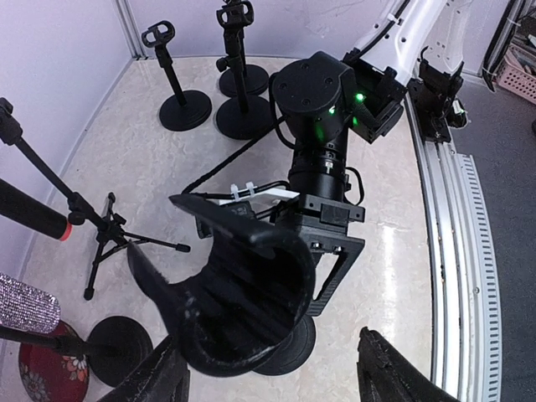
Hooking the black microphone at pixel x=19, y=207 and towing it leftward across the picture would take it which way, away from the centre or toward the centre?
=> Away from the centre
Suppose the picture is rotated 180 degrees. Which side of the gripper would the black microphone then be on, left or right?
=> Right
